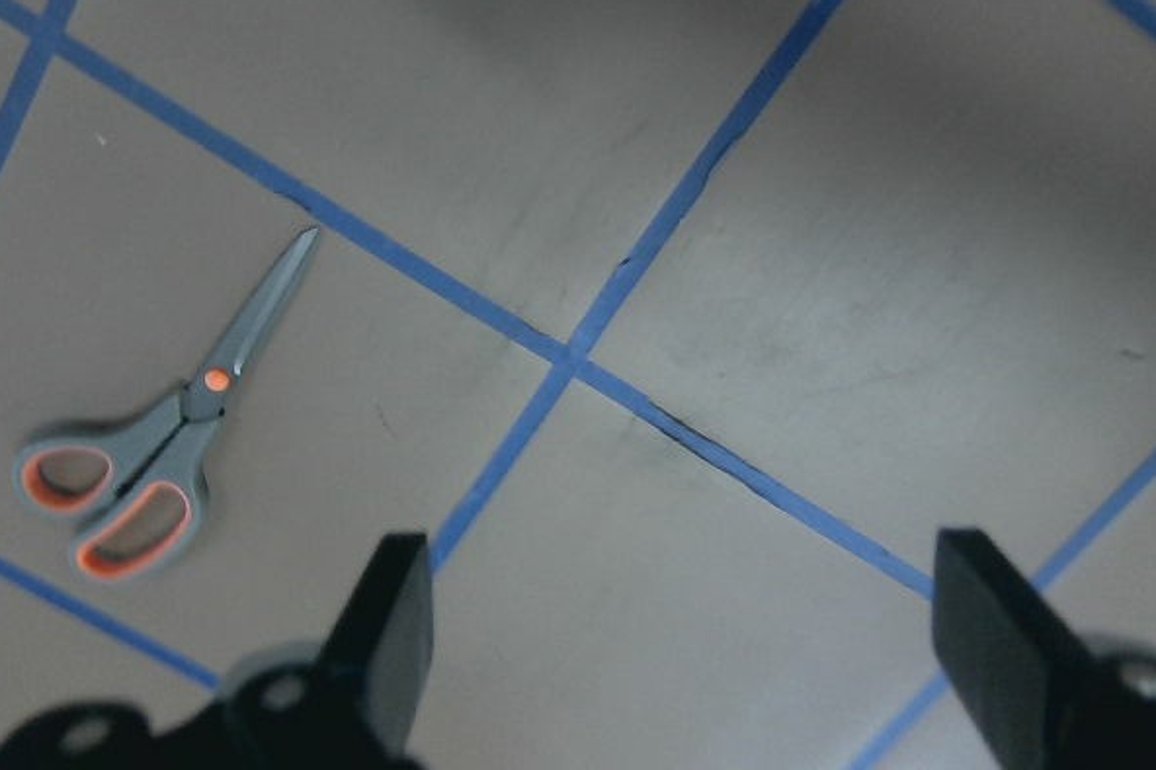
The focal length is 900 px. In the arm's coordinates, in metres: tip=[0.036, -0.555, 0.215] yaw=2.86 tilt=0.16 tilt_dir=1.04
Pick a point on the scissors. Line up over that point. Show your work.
Scissors: at (129, 477)
Spot straight below the gripper: (659, 305)
Error right in the image ≈ -0.228 m
Error up in the image ≈ -0.076 m
Image right, in the arm's axes = (cos(yaw), sin(yaw)) = (cos(2.86), sin(2.86)) = (-0.961, 0.278)
Image up, in the arm's axes = (-sin(yaw), cos(yaw)) = (-0.278, -0.961)
Move = error right × image right + error up × image up = -0.228 × (-0.961, 0.278) + (-0.076) × (-0.278, -0.961) = (0.240, 0.010) m
Goal = tip + move = (0.036, -0.555) + (0.240, 0.010) = (0.276, -0.545) m
Distance to move = √(0.240² + 0.010²) = 0.240 m
Lined up before the move (within 0.02 m)? 0.240 ≥ 0.02, so no
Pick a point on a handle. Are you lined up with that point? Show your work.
Handle: at (157, 516)
Spot straight below the gripper: (659, 305)
Error right in the image ≈ -0.223 m
Error up in the image ≈ -0.098 m
Image right, in the arm's axes = (cos(yaw), sin(yaw)) = (cos(2.86), sin(2.86)) = (-0.961, 0.278)
Image up, in the arm's axes = (-sin(yaw), cos(yaw)) = (-0.278, -0.961)
Move = error right × image right + error up × image up = -0.223 × (-0.961, 0.278) + (-0.098) × (-0.278, -0.961) = (0.242, 0.032) m
Goal = tip + move = (0.036, -0.555) + (0.242, 0.032) = (0.278, -0.523) m
Distance to move = √(0.242² + 0.032²) = 0.244 m
Lined up (within 0.02 m)? 0.244 ≥ 0.02, so no
